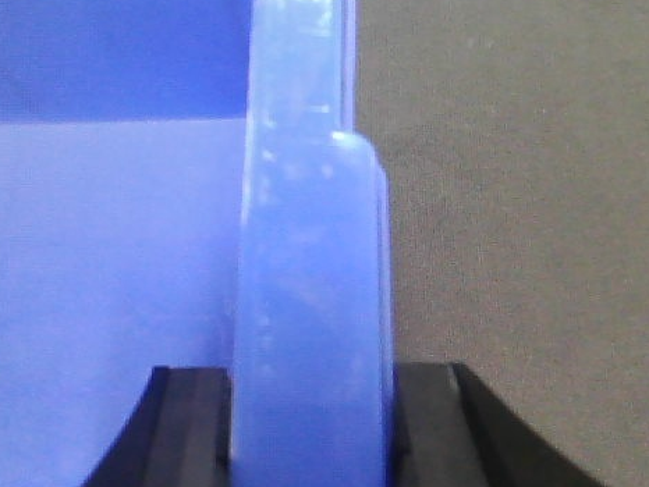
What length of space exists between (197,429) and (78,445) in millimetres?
193

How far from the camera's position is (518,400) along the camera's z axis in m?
0.41

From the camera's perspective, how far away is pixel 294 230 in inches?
4.05

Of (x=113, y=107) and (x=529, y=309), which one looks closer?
(x=113, y=107)

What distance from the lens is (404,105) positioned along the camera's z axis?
1.719ft

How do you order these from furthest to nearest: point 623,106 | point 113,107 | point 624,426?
point 623,106
point 624,426
point 113,107

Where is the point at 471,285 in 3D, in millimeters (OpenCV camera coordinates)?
(95, 27, 451)

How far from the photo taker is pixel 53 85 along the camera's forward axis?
28.8 centimetres

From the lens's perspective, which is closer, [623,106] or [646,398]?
[646,398]

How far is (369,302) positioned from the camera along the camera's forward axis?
101 mm

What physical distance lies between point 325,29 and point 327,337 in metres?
0.05

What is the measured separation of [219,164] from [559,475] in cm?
24.6

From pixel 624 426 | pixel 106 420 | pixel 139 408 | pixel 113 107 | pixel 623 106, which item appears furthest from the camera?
pixel 623 106

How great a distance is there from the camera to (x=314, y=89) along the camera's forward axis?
110 mm

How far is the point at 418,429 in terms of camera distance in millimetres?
97

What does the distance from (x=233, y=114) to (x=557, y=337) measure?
0.811 feet

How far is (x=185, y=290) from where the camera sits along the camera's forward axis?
0.29 meters

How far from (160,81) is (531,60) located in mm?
360

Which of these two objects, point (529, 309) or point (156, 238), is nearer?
point (156, 238)

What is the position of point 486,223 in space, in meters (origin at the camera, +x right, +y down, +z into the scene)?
(0.110, -0.014, 0.475)

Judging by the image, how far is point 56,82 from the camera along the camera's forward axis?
0.29 metres

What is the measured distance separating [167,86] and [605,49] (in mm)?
403

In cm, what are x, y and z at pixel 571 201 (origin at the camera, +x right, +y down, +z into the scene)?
(17.0, -2.9, 48.3)
